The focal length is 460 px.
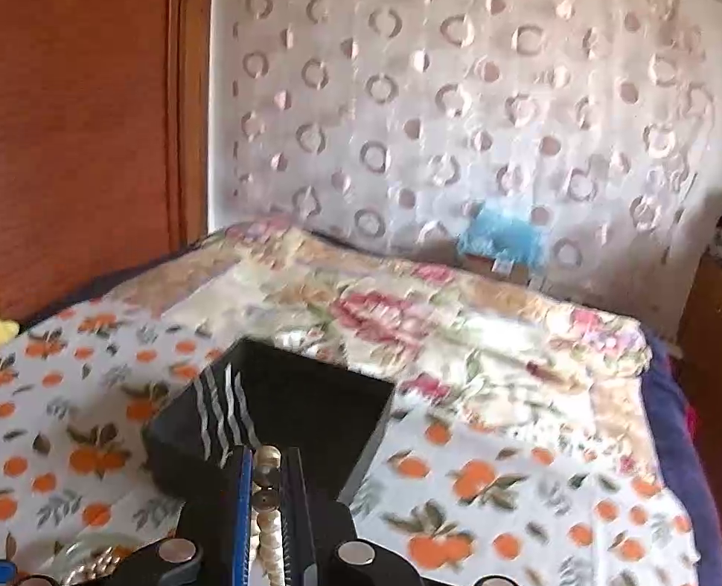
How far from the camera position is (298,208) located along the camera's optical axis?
227.9 cm

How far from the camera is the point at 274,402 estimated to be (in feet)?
1.15

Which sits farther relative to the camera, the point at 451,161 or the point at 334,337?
the point at 451,161

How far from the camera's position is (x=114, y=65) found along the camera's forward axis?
956 mm

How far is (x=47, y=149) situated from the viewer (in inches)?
32.61

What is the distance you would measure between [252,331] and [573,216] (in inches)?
61.24

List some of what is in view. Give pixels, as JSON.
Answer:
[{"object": "pearl necklace", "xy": [268, 540]}]

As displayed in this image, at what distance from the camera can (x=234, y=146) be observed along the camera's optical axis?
88.33 inches

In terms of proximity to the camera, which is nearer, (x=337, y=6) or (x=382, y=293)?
(x=382, y=293)

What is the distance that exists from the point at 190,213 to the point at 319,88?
3.275 ft

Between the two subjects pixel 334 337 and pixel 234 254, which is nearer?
pixel 334 337

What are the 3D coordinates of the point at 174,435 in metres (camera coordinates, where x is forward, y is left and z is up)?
(0.277, 0.123, -0.095)

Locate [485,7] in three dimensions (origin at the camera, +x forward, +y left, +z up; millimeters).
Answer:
(1661, -600, 1236)

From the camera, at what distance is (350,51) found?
1.90 meters

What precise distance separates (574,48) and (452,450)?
6.367 ft

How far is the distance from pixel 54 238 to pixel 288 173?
4.715 ft

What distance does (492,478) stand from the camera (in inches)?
12.76

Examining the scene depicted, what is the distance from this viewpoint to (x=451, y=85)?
185.4 centimetres
